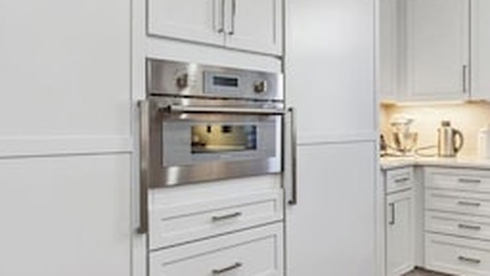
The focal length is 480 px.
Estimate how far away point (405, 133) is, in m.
3.875
